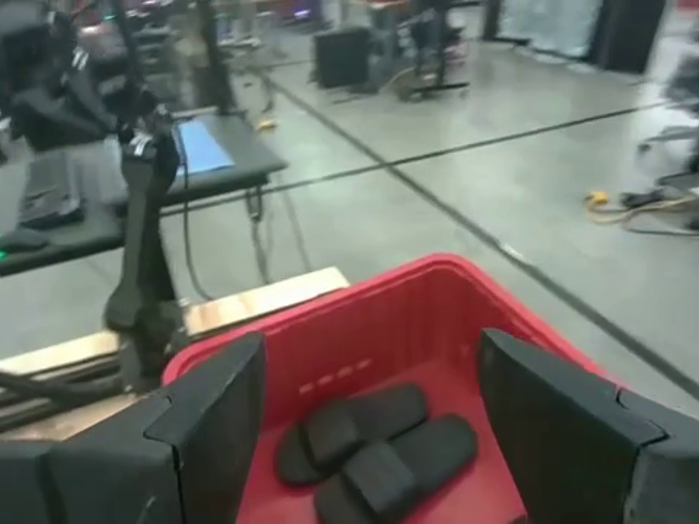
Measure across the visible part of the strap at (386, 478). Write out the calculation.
Physical size ~ 6.8 cm
Edge pixels: (362, 500), (404, 464)
Apparent size = sqrt((404 - 362)**2 + (500 - 464)**2) = 55 px
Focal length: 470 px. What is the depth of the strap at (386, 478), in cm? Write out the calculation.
Depth = focal length * physical size / apparent size = 470 * 6.8 / 55 = 58.1 cm
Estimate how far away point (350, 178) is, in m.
3.566
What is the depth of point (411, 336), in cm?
75.8
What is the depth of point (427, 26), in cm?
490.3
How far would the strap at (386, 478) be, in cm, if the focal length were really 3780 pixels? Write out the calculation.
Depth = focal length * physical size / apparent size = 3780 * 6.8 / 55 = 467.3 cm
